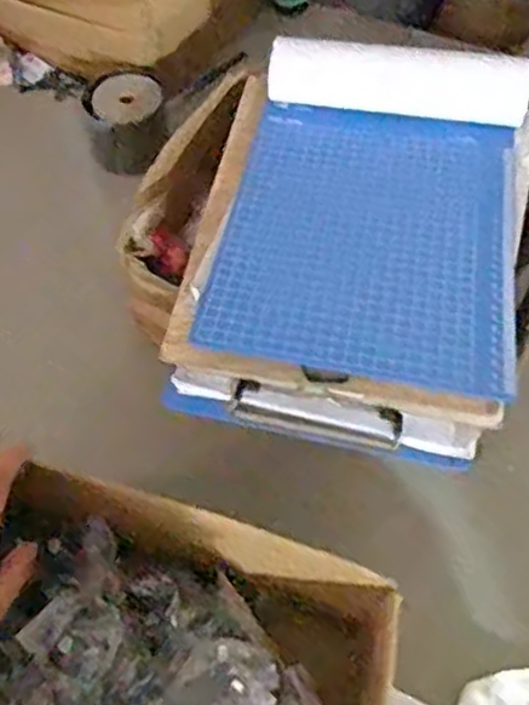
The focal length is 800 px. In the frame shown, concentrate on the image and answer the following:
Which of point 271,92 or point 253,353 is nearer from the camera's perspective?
point 253,353

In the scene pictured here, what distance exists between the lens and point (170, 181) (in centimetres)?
72.8

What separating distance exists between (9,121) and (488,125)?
62.1 centimetres

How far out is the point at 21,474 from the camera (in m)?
0.539

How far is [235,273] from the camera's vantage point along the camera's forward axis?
592mm

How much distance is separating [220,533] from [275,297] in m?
0.168

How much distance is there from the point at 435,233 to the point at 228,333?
7.41 inches

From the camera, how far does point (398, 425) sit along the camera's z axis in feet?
1.850

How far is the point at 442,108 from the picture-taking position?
70.8 cm

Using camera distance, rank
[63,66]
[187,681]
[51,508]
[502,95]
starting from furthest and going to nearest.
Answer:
1. [63,66]
2. [502,95]
3. [51,508]
4. [187,681]

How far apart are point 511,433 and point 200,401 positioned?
0.983ft

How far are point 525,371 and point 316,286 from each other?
237mm

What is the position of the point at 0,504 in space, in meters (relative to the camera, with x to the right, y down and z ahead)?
(-0.174, 0.100, 0.527)

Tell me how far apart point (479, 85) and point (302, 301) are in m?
0.273

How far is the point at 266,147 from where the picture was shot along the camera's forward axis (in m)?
0.681

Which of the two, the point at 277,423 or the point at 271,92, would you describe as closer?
the point at 277,423

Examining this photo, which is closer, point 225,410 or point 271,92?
point 225,410

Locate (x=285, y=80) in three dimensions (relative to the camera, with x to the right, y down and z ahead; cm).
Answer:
(1.9, -24.6, 70.9)

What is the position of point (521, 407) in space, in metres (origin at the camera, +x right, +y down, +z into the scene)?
(0.220, 0.045, 0.728)

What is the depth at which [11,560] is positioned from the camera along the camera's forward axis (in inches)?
20.73

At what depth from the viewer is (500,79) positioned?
0.688 m

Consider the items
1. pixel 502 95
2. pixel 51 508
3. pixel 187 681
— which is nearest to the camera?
pixel 187 681

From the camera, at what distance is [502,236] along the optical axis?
0.625 metres
